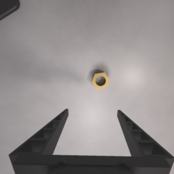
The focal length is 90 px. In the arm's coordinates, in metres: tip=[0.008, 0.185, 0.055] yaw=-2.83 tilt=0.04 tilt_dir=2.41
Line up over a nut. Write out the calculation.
Nut: at (101, 84)
Going straight down, the gripper lands at: (92, 89)
Gap right in the picture ≈ 0.018 m
Gap up in the picture ≈ 0.013 m
Picture right, in the arm's axes = (cos(yaw), sin(yaw)) = (cos(-2.83), sin(-2.83)) = (-0.952, -0.307)
Picture up, in the arm's axes = (-sin(yaw), cos(yaw)) = (0.307, -0.952)
Move = gap right * picture right + gap up * picture up = 0.018 * (-0.952, -0.307) + 0.013 * (0.307, -0.952) = (-0.013, -0.018) m
Goal = tip + move = (0.008, 0.185) + (-0.013, -0.018) = (-0.005, 0.167) m
Distance to move = sqrt((-0.013)^2 + (-0.018)^2) = 0.022 m
Lined up before the move (within 0.02 m)? 0.022 >= 0.02, so no
